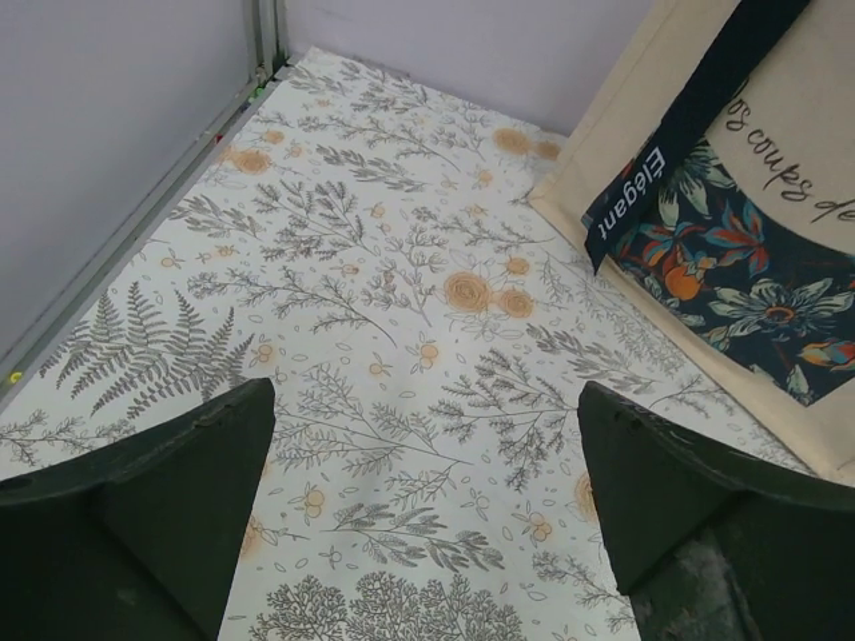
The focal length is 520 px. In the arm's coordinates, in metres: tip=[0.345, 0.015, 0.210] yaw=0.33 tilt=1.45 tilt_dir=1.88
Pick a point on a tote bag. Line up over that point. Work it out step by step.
Tote bag: at (748, 241)
Going straight down, the gripper lands at: (368, 535)
Error right in the picture: about 0.215 m
Error up in the picture: about 0.156 m
Picture right, in the arm's axes = (cos(yaw), sin(yaw)) = (cos(0.33), sin(0.33)) = (0.946, 0.324)
Picture up, in the arm's axes = (-sin(yaw), cos(yaw)) = (-0.324, 0.946)
Move = error right * picture right + error up * picture up = 0.215 * (0.946, 0.324) + 0.156 * (-0.324, 0.946) = (0.153, 0.217) m
Target = tip + move = (0.345, 0.015) + (0.153, 0.217) = (0.498, 0.232) m
Distance to move = sqrt(0.153^2 + 0.217^2) = 0.266 m
Lined up to begin with (within 0.02 m)? 0.266 >= 0.02, so no
